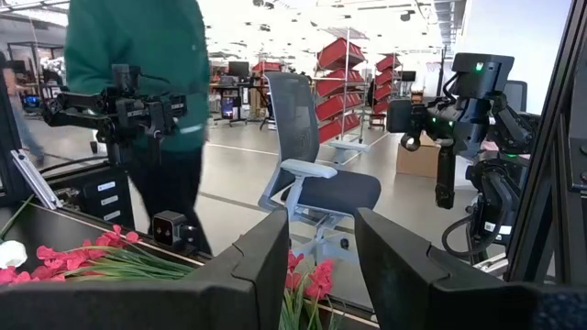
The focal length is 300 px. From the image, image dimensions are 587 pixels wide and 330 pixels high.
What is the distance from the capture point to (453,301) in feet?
0.166

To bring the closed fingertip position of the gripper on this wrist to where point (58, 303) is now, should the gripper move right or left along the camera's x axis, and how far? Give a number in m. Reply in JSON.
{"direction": "left", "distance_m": 0.039}

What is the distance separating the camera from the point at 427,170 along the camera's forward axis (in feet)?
10.964

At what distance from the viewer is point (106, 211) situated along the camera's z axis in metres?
0.787

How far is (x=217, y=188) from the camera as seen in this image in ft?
9.931

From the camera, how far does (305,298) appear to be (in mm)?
346

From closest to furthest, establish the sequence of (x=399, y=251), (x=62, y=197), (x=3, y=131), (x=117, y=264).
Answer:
(x=399, y=251), (x=117, y=264), (x=3, y=131), (x=62, y=197)

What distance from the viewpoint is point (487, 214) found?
1.478ft

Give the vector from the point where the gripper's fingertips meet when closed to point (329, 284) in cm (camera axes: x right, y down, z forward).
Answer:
(3.0, 12.0, 24.3)

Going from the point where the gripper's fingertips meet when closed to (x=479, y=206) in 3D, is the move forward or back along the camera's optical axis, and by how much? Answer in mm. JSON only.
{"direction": "forward", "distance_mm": 353}

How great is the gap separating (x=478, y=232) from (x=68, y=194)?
2.844 ft

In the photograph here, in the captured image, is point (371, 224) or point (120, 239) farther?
point (120, 239)

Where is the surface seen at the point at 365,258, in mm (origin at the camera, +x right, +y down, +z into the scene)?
(22, 29, 94)

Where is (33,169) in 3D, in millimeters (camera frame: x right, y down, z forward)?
(-539, 3, 603)

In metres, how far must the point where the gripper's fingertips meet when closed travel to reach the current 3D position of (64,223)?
0.599

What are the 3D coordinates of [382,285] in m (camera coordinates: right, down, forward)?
(0.024, 0.032, 0.081)

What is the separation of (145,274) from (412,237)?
0.377 m

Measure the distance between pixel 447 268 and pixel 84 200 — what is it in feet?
2.869

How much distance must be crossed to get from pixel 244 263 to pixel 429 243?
4.7cm

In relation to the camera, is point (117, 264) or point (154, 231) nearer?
point (117, 264)

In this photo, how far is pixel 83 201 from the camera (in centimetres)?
73.2

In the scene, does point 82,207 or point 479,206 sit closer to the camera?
point 479,206

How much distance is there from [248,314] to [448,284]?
38 millimetres

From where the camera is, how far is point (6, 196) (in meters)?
0.606

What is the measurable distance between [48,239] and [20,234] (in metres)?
0.062

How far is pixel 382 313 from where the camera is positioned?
8.2cm

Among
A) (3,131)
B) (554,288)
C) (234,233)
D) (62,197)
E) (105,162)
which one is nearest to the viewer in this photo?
(554,288)
